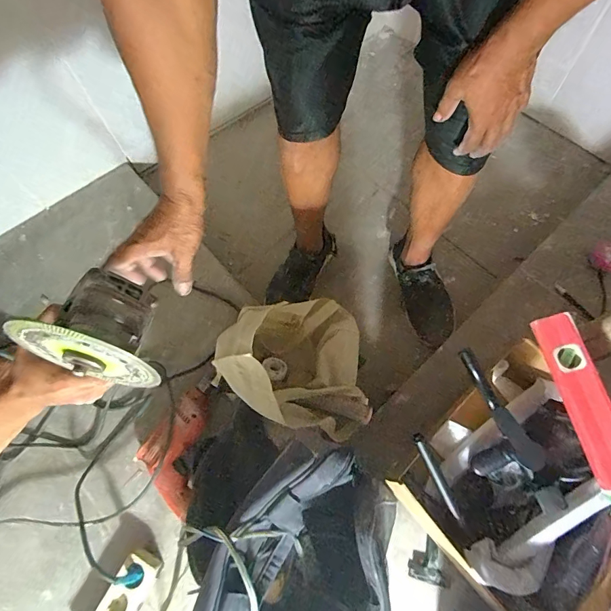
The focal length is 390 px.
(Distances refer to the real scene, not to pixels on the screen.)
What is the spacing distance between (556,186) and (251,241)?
861 mm

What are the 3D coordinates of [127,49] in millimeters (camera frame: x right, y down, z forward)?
(-163, -235, 358)

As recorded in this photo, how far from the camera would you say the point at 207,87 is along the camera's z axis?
0.41m

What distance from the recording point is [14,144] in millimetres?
918

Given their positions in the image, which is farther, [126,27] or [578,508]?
[578,508]

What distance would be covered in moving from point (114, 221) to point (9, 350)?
38.6 centimetres

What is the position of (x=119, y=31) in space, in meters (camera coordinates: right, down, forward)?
(-0.165, -0.243, 0.346)

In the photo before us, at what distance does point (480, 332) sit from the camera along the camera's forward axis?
2.778 ft

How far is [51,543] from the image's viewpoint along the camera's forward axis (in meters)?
0.75

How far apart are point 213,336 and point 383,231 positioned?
535mm

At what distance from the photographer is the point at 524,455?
693 millimetres

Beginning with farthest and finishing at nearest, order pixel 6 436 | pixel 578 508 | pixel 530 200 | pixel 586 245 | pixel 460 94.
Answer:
pixel 530 200
pixel 586 245
pixel 578 508
pixel 460 94
pixel 6 436

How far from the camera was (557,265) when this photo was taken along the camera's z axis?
2.982ft

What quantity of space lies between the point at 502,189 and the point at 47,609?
139.2cm

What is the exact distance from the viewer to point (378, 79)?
1329mm

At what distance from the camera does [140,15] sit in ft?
1.10

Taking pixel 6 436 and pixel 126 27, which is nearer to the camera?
pixel 126 27

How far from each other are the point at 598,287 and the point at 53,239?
1327mm

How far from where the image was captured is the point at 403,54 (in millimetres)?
1301

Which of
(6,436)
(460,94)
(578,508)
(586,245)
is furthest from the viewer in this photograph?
(586,245)

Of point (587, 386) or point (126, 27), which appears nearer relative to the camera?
point (126, 27)

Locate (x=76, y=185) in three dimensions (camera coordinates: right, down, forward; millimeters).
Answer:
(-633, -334, 1097)

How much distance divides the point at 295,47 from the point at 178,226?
31.2 cm
